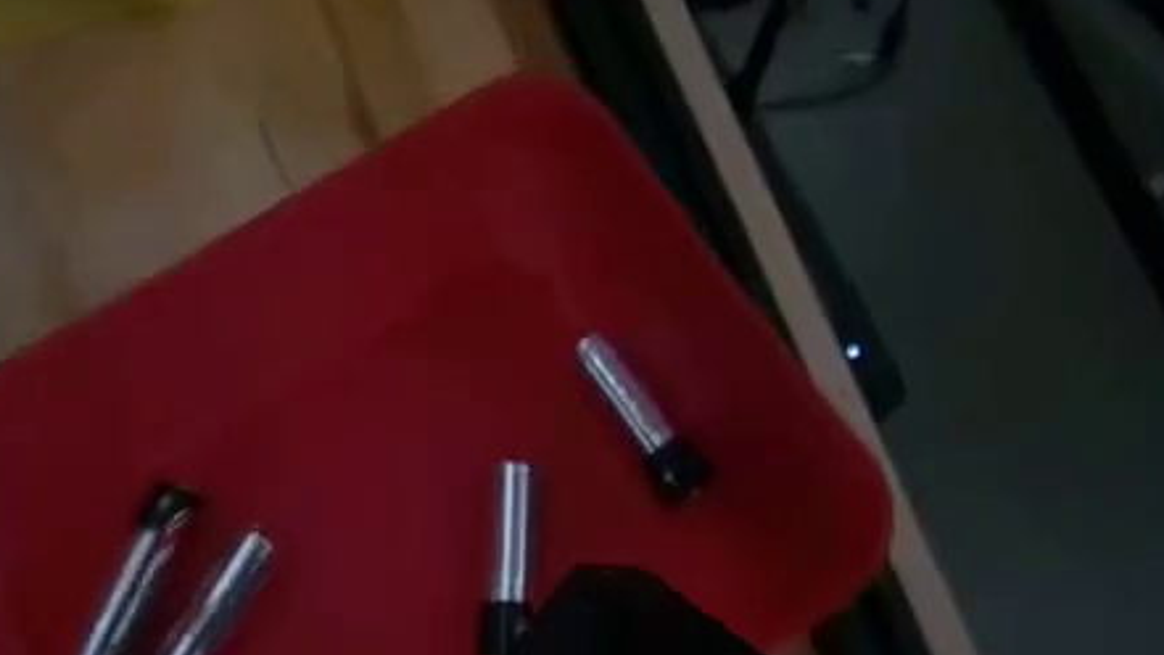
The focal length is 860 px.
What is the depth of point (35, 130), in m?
0.243
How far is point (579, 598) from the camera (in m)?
0.095
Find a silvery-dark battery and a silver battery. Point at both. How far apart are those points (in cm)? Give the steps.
Silvery-dark battery: at (175, 505), depth: about 21.6 cm
Silver battery: at (613, 379), depth: about 22.8 cm
Offset across the image: about 11.6 cm
Depth offset = 22.8 - 21.6 = 1.2 cm
Straight-line distance = sqrt(offset across the image^2 + depth offset^2) = sqrt(11.6^2 + 1.2^2) = 11.7 cm
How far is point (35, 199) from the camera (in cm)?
23.9
